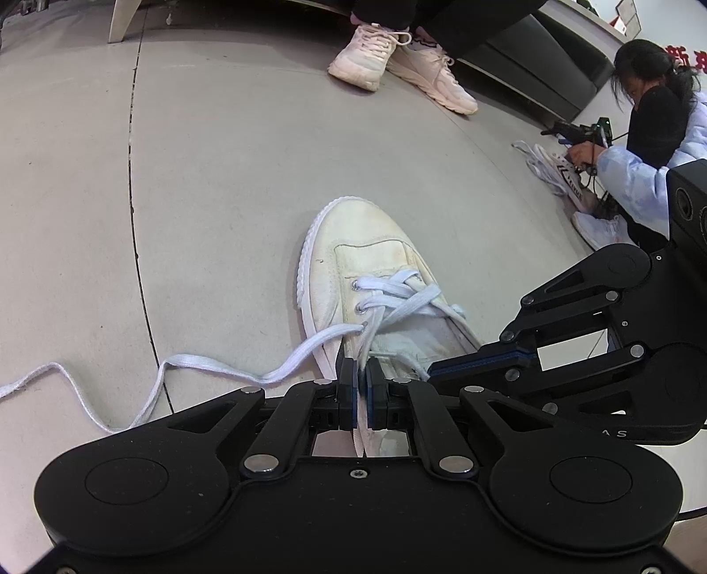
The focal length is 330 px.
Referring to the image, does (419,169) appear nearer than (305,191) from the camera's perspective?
No

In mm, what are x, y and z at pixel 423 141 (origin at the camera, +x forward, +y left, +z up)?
(467, -99, 237)

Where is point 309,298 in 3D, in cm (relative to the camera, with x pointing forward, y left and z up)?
(20.2, 3.0, -0.2)

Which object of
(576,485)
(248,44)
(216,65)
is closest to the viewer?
(576,485)

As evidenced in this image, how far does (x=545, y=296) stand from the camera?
16.1 centimetres

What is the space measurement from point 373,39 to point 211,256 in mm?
521

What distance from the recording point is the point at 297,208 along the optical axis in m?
0.27

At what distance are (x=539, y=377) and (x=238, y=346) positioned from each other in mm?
161

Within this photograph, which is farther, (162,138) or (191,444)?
(162,138)

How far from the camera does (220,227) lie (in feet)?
0.74

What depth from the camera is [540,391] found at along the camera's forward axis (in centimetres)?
12.2

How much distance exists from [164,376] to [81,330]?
6.1 centimetres

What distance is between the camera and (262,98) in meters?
0.36

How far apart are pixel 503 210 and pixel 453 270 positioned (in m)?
0.22

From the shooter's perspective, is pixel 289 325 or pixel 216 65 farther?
pixel 216 65

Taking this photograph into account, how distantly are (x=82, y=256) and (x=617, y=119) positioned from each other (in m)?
1.83

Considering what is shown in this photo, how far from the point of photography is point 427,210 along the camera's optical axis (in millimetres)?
354

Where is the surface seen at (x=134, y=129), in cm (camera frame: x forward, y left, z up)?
(24.1, 21.9, 16.3)

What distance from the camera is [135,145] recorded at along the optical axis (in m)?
0.23

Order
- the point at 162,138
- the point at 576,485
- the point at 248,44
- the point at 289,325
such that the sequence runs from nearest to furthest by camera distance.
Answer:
1. the point at 576,485
2. the point at 289,325
3. the point at 162,138
4. the point at 248,44

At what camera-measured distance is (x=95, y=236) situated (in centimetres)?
17.5

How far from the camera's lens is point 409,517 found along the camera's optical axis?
4.5cm

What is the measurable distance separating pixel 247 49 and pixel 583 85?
1.36m
